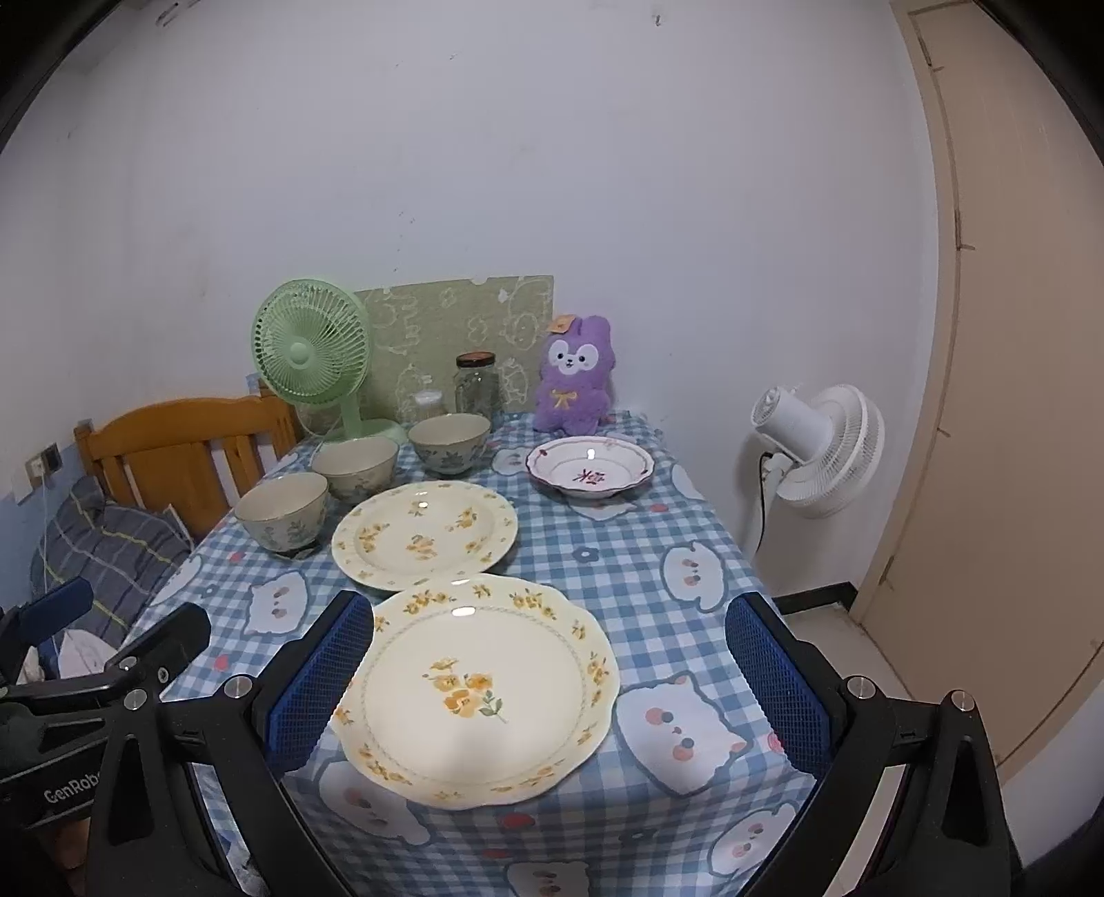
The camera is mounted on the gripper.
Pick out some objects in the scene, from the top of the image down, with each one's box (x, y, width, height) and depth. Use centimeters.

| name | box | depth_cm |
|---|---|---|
| green patterned board | [357, 275, 196, 149] | 76.2 |
| green fan | [251, 279, 155, 164] | 53.8 |
| purple plush toy | [533, 316, 82, 119] | 71.9 |
| glass jar | [454, 351, 48, 77] | 72.3 |
| white fan | [747, 384, 138, 171] | 67.9 |
| ceramic bowl | [408, 413, 83, 61] | 56.0 |
| ceramic bowl | [311, 435, 87, 68] | 57.4 |
| white red floral plate | [526, 436, 128, 64] | 62.0 |
| ceramic bowl | [234, 471, 93, 82] | 46.6 |
| yellow floral plate | [331, 481, 187, 111] | 47.0 |
| yellow floral plate | [332, 573, 288, 236] | 29.0 |

